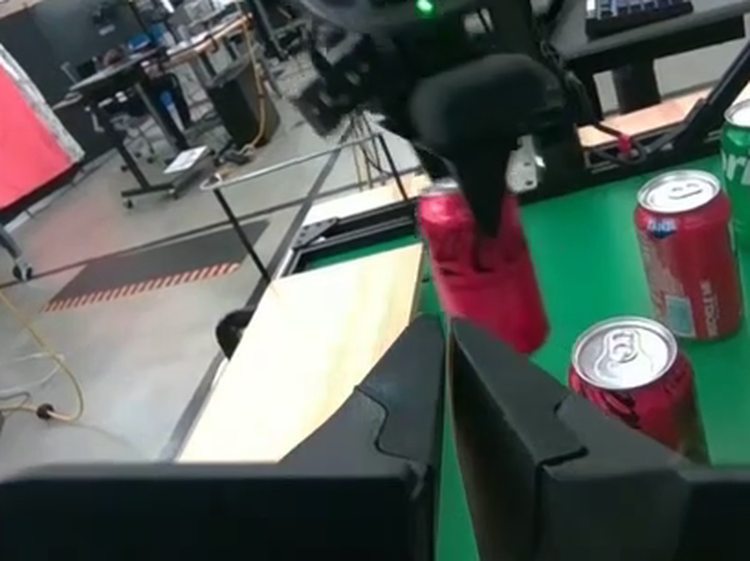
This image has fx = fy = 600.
> Going to the red cola can near <485, 274> after the red Coca-Cola can near <684, 209>, would the gripper head left or right?
left
> If tape were laid horizontally from the left edge of the picture, which would it reach using less tape, the red Coca-Cola can near <684, 209> or the red cola can near <485, 274>?
the red cola can
